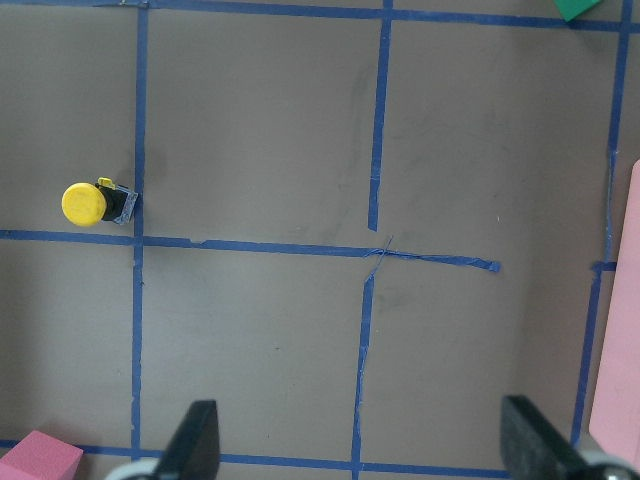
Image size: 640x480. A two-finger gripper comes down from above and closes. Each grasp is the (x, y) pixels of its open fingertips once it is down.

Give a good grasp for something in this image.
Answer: [[95, 172], [103, 233]]

